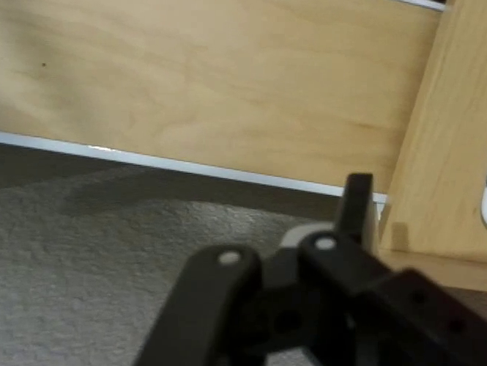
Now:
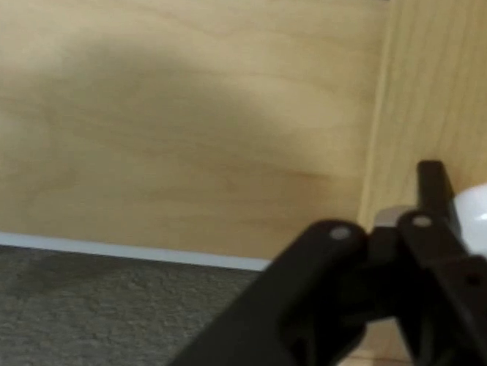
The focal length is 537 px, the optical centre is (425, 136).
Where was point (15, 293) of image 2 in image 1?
[65, 212]
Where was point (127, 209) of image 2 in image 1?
[231, 141]
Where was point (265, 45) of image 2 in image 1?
[349, 33]
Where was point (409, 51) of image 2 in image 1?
[457, 49]
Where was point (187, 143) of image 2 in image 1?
[283, 97]
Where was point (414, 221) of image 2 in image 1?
on the gripper
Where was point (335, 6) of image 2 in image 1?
[400, 11]
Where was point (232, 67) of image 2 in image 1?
[324, 46]
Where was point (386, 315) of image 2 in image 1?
on the gripper
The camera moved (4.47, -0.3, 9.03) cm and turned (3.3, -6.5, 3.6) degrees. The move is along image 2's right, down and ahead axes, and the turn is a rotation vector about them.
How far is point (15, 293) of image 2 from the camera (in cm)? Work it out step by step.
Same point in image 1: (65, 212)
Lens distortion: small
Without the rotation = (65, 212) rotated by (-3.3, 6.5, -3.6) degrees = (150, 257)
Shift in x = 150 - 15 = 135 px
Pixels from centre = 150 - 425 = -275 px
Depth = (focal length × move right - pixels from centre × move ahead) / shift = (537 × 4.47 - (-275) × 9.03) / 135 = (2400.39 - (-2483.25)) / 135 = 4883.64 / 135 = 36.2 cm
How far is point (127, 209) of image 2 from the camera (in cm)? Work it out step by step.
Same point in image 1: (231, 141)
Lens distortion: small
Without the rotation = (231, 141) rotated by (-3.3, 6.5, -3.6) degrees = (299, 181)
Shift in x = 299 - 127 = 172 px
Pixels from centre = 299 - 425 = -126 px
Depth = (focal length × move right - pixels from centre × move ahead) / shift = (537 × 4.47 - (-126) × 9.03) / 172 = (2400.39 - (-1137.78)) / 172 = 3538.17 / 172 = 20.6 cm
